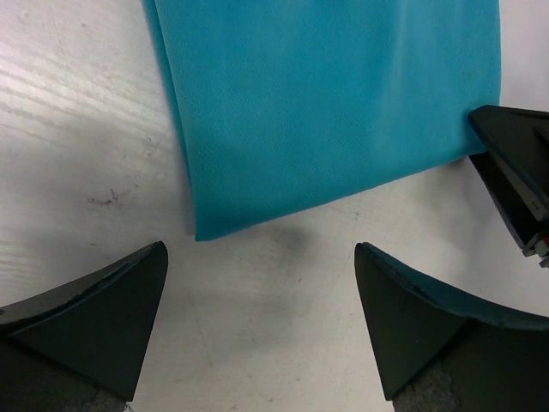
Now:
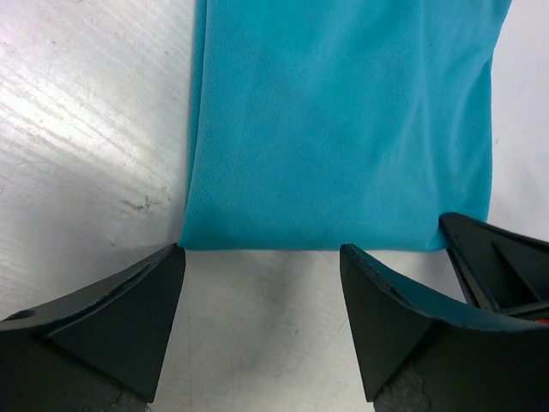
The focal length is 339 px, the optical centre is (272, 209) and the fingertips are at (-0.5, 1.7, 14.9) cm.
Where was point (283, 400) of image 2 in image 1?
[299, 342]
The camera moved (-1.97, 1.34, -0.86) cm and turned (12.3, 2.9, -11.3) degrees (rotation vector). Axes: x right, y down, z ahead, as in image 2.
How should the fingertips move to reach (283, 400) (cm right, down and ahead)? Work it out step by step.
In image 1: (299, 342)
Lens distortion: small
Corrected for the turn = (299, 342) rotated by (-12.3, -2.9, 11.3) degrees = (247, 436)
Parallax in x = 247 − 283 = -36 px
Pixels from centre = 247 − 272 = -25 px
Depth = (focal length × move right − pixels from centre × move ahead) / parallax = (339 × (-1.97) − (-25) × (-0.86)) / (-36) = (-667.83 − 21.5) / (-36) = -689.33 / (-36) = 19.1 cm
Right of the camera = (x − centre x) × depth / focal length = (283 − 272) × 19.1 / 339 = 0.6 cm
Down from the camera = (y − centre y) × depth / focal length = (400 − 209) × 19.1 / 339 = 10.8 cm
Offset = (right, down, depth) − fingertips = (0.6, 10.8, 19.1) − (-0.5, 1.7, 14.9) = (1.1, 9.1, 4.2) cm
Between the fingers? no
